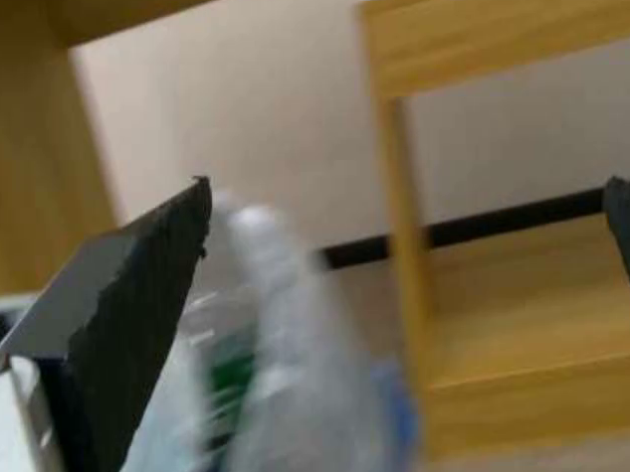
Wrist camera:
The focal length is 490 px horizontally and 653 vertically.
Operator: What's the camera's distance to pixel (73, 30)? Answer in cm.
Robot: 99.5 centimetres.
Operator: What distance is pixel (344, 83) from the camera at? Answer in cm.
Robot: 123.0 centimetres.
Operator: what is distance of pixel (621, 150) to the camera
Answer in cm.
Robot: 110.1 centimetres.
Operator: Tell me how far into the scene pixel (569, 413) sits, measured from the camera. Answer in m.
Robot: 0.660 metres.
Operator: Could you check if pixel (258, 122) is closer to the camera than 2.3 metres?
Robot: Yes.
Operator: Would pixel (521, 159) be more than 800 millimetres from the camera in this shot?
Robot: Yes.
